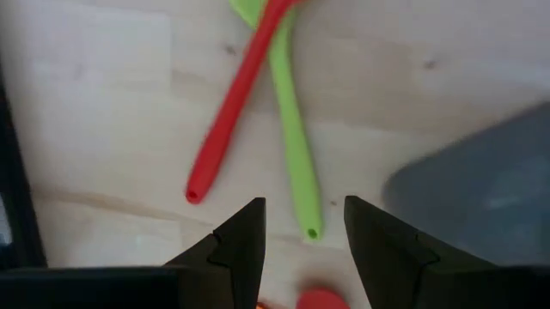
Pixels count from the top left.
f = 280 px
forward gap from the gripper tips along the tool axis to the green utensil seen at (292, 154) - 3 in
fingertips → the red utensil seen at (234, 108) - 3 in
